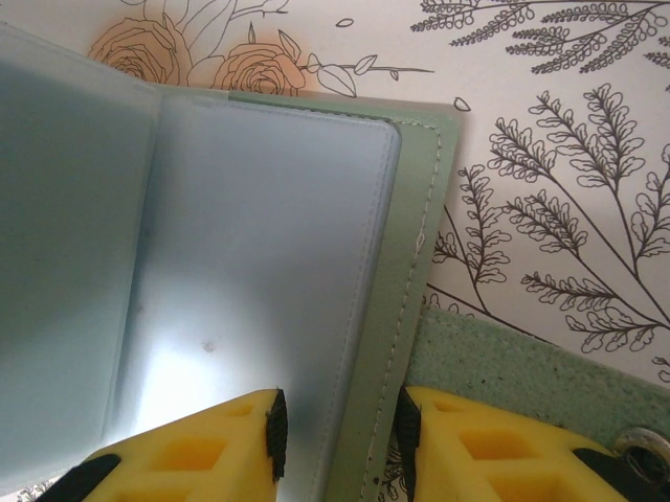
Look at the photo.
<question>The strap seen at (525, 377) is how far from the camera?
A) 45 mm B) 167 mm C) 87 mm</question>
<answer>C) 87 mm</answer>
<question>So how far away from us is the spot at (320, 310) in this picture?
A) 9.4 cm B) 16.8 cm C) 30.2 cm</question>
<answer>A) 9.4 cm</answer>
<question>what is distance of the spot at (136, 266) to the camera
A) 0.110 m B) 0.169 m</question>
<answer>A) 0.110 m</answer>
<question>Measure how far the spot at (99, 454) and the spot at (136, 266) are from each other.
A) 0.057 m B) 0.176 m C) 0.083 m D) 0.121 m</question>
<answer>A) 0.057 m</answer>
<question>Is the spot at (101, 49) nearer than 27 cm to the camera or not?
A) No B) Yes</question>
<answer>B) Yes</answer>
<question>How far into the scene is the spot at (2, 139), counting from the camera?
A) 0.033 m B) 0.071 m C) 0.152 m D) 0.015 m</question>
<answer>B) 0.071 m</answer>
